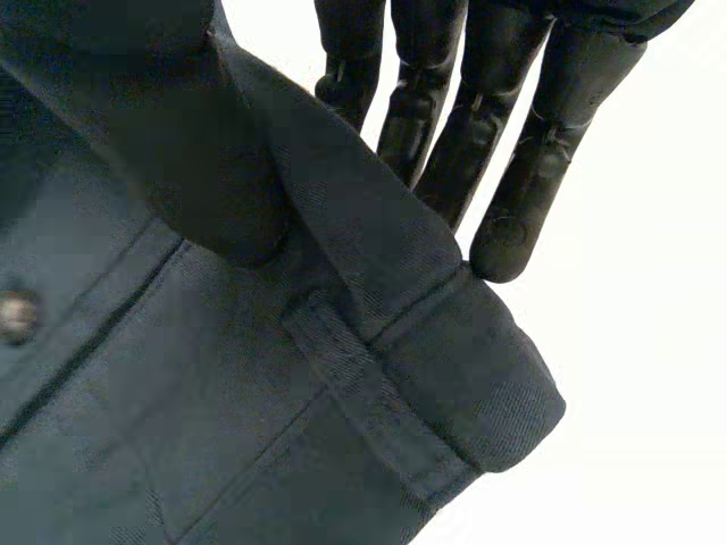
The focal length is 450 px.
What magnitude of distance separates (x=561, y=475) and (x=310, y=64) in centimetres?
62.6

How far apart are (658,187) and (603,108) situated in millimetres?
147

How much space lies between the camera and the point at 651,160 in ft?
1.926

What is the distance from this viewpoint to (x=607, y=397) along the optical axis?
19.77 inches

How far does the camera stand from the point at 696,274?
539mm

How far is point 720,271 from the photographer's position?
520 mm

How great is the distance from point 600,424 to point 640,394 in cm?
14.0

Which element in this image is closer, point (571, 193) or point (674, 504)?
point (674, 504)

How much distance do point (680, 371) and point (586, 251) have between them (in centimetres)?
19.6

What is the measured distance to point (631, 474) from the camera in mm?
411

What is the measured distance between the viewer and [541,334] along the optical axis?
0.555 metres

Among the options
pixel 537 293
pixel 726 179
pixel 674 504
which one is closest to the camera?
pixel 674 504

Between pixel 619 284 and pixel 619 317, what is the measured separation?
0.045 metres

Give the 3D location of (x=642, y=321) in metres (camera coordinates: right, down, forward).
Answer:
(0.373, 0.070, 0.585)

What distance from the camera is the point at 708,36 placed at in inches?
21.38

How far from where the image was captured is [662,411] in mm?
539

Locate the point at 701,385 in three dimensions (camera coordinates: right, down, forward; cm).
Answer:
(40.8, 13.9, 52.9)

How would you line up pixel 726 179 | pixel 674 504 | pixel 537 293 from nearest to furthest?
pixel 674 504 → pixel 726 179 → pixel 537 293

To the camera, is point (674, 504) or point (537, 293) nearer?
point (674, 504)

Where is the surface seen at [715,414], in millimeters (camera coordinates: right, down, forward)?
(414, 170, 516)

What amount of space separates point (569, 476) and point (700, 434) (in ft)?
0.907

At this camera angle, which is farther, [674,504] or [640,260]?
[640,260]

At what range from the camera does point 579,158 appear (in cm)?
66.8
